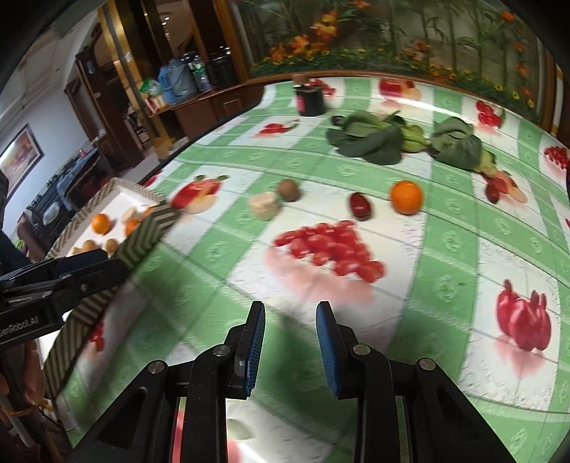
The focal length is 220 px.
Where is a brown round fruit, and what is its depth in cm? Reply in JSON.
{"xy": [289, 190], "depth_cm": 20.9}
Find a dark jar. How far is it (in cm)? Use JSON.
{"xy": [310, 95], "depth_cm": 33.6}
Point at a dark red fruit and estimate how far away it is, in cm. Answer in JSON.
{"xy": [361, 205], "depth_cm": 17.8}
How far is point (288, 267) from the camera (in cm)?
17.6
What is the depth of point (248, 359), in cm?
7.5
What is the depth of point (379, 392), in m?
0.054
